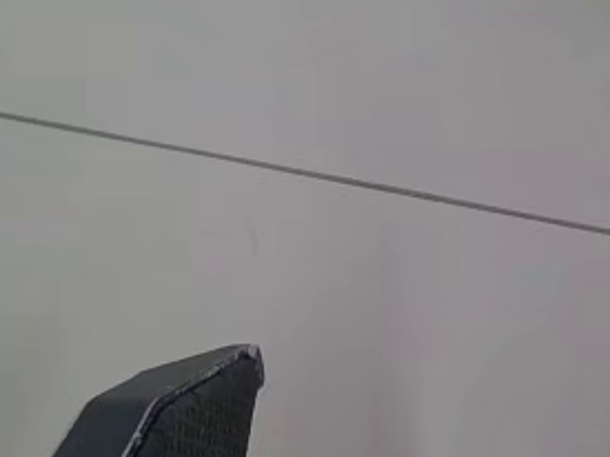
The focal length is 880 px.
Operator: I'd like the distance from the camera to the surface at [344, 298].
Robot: 20.7 centimeters
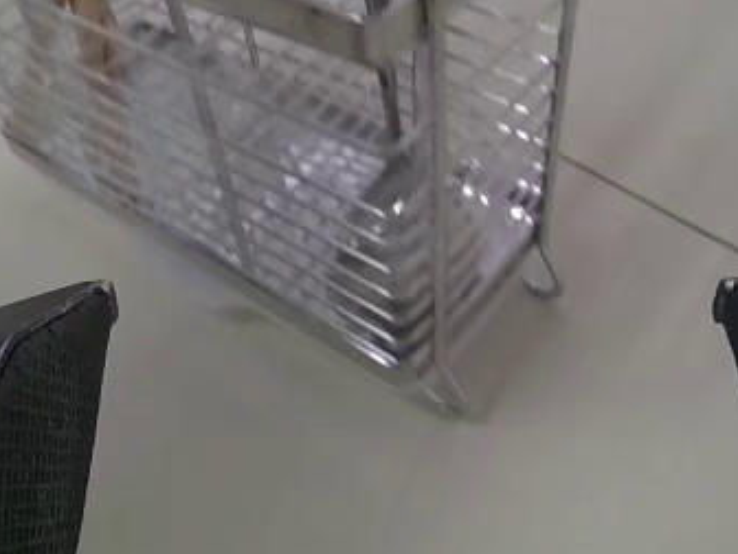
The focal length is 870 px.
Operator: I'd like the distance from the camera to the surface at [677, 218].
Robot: 31.3 centimeters
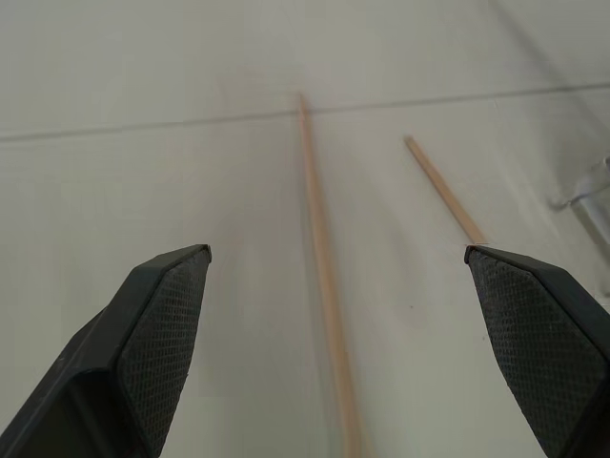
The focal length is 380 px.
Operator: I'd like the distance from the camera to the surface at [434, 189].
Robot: 21.3 centimeters
